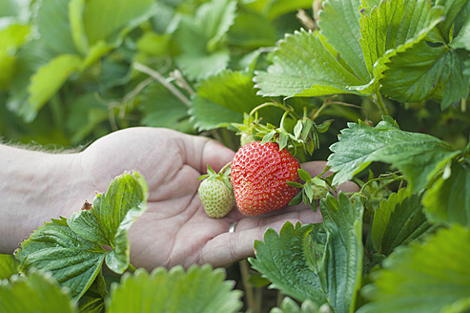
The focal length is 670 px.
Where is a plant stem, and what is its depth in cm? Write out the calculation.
Location: (163, 82)
Edge pixels: (135, 62), (190, 102)
Apparent span = √((190 − 135)² + (102 − 62)²) = 68 px
Real span ≈ 5.1 cm
Depth = focal length × real span ÷ apparent span = 670 × 5.1 ÷ 68 = 50.2 cm
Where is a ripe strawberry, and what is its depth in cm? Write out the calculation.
Location: (263, 177)
Edge pixels: (255, 215), (272, 142)
Apparent span = √((272 − 255)² + (215 − 142)²) = 75 px
Real span ≈ 4.2 cm
Depth = focal length × real span ÷ apparent span = 670 × 4.2 ÷ 75 = 37.5 cm
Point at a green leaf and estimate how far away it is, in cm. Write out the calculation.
Location: (389, 151)
Edge pixels: (330, 148), (458, 155)
Apparent span = √((458 − 330)² + (155 − 148)²) = 128 px
Real span ≈ 6.3 cm
Depth = focal length × real span ÷ apparent span = 670 × 6.3 ÷ 128 = 33.0 cm
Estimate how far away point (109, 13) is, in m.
0.566
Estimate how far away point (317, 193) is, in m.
0.366
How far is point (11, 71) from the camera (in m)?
0.597
